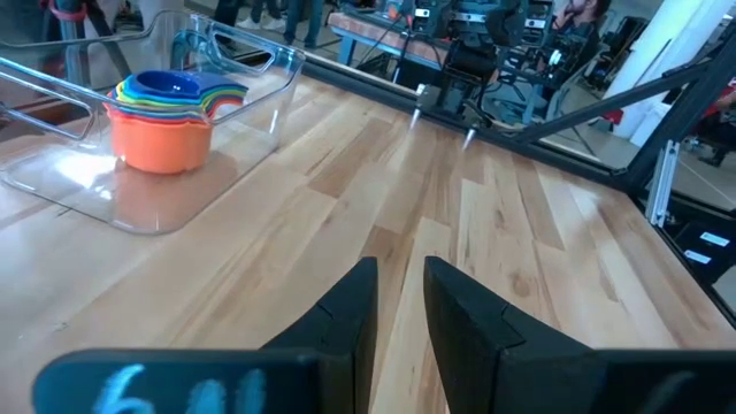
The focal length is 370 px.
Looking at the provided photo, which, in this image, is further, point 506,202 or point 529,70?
point 529,70

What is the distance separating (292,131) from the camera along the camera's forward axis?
0.497 m

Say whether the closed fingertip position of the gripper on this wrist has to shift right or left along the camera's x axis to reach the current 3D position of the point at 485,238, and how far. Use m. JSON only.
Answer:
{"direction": "right", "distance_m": 0.117}

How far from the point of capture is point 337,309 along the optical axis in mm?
72

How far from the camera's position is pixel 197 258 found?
27.3cm

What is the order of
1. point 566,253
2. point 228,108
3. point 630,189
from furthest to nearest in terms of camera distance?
point 630,189, point 566,253, point 228,108

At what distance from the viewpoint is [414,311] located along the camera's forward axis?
0.291 meters

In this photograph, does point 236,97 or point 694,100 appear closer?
point 236,97

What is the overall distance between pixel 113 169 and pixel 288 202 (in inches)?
6.09

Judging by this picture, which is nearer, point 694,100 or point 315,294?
point 315,294

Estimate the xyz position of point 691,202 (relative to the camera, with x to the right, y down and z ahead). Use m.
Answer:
(0.586, -0.014, 0.672)

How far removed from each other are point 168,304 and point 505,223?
370 mm

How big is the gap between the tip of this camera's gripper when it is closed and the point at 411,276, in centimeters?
21.9

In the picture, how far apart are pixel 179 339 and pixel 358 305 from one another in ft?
0.622

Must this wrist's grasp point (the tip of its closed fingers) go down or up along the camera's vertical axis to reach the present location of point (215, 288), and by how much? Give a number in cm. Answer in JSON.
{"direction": "down", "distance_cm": 3.4}

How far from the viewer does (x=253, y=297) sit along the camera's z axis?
0.258 metres

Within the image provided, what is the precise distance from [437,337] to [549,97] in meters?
2.736

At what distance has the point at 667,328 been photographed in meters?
0.367

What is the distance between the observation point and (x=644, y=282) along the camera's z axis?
0.431 metres

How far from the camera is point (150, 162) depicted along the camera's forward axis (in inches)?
12.66

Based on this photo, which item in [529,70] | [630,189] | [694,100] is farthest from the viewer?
[529,70]

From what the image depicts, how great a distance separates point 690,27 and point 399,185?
474.5 centimetres

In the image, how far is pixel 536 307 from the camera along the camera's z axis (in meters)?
0.336

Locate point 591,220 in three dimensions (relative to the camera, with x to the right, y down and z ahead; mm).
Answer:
(322, 14, 539)

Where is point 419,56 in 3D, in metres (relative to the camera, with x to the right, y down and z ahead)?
(0.210, -0.661, 1.600)

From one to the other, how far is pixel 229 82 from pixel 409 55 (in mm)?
1395

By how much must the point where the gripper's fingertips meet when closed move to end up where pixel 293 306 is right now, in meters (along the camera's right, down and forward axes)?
(-0.064, 0.048, 0.152)
